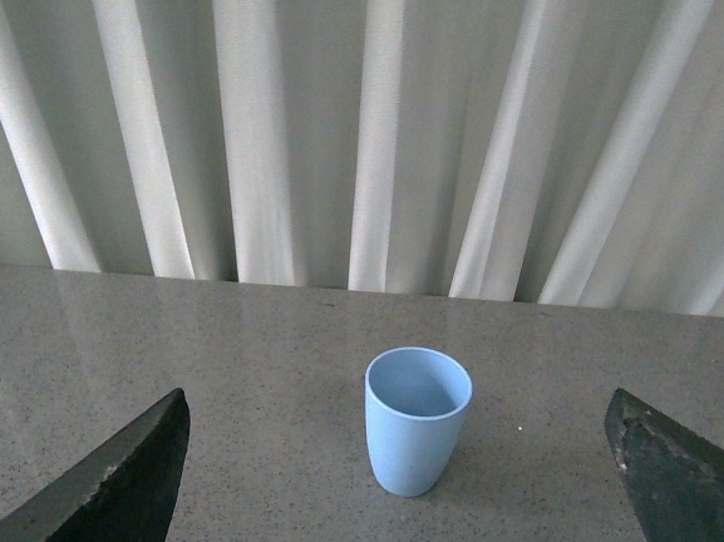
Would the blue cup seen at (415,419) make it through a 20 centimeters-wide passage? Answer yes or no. yes
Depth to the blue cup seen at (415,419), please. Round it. The image puts the blue cup seen at (415,419) at a depth of 33 centimeters.
